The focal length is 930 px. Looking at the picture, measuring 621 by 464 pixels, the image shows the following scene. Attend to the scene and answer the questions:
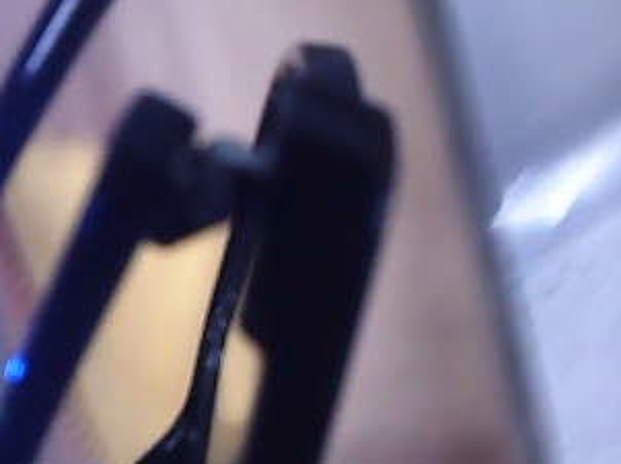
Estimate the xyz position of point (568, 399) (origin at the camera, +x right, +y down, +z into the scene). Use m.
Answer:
(0.063, 0.041, 0.235)

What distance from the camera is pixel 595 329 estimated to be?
0.235m

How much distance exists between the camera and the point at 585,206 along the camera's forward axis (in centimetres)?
23.4

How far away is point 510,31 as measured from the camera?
22.9 cm

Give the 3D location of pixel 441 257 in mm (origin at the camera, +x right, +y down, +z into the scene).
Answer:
(23, 5, 168)

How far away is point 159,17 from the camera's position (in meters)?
0.195

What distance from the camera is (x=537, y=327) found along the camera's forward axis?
232 mm

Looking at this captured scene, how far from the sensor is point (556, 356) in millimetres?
234

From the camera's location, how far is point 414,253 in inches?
6.67

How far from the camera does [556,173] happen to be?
0.765ft

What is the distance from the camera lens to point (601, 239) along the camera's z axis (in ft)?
0.769
